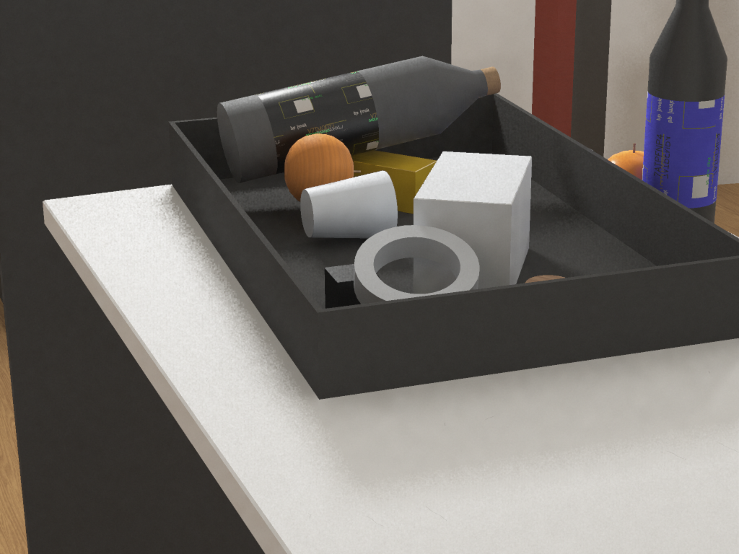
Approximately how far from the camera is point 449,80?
5.410 feet

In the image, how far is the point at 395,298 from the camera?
4.231 feet

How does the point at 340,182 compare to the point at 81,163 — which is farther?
the point at 81,163

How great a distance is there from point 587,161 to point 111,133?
2.323 ft

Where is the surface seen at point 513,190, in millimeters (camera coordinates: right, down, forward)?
(132, -79, 1388)

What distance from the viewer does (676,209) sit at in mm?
1427

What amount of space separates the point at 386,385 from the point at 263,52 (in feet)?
3.061

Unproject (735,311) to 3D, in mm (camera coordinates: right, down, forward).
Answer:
(315, 30, 1308)

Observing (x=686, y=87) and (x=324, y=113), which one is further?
(x=324, y=113)

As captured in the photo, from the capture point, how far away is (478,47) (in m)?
4.076

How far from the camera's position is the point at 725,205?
4.181 metres

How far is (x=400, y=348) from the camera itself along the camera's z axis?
1.217 meters

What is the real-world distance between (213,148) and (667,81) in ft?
1.753

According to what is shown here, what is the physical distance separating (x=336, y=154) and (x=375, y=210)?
0.081 meters

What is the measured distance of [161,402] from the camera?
217.2 cm

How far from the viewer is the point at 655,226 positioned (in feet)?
4.824

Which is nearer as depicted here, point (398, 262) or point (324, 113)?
point (398, 262)

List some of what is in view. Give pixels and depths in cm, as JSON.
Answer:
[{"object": "bottle", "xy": [349, 112], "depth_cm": 161.2}, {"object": "cup", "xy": [350, 207], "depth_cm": 150.9}]
